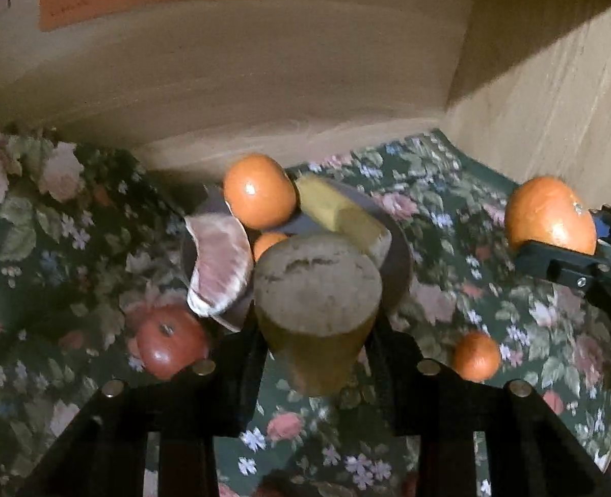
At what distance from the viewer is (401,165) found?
1.269 feet

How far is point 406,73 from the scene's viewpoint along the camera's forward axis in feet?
1.162

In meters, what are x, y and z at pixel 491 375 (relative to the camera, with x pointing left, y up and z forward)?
(-0.131, -0.093, 0.182)

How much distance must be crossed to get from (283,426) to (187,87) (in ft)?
0.938

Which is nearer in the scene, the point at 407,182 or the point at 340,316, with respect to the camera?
the point at 340,316

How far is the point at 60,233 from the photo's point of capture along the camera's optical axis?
168 mm

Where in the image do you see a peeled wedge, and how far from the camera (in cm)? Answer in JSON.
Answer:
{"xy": [219, 264], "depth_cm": 21.5}

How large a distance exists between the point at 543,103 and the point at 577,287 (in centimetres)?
32.3

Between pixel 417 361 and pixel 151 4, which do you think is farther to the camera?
pixel 151 4

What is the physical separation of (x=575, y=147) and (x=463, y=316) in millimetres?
269

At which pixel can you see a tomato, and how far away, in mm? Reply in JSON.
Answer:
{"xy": [172, 346], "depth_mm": 165}

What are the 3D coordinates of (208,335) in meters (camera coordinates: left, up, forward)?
(0.063, -0.057, 0.191)

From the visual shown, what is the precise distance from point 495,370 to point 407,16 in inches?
15.08

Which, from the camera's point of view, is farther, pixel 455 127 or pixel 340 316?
pixel 455 127

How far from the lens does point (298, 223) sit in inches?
11.46

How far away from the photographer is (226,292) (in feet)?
0.668

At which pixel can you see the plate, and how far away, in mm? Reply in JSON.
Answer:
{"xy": [397, 256], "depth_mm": 263}

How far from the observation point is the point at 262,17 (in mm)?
230

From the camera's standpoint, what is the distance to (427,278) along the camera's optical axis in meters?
0.267

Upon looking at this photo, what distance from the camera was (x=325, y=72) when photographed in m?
0.307
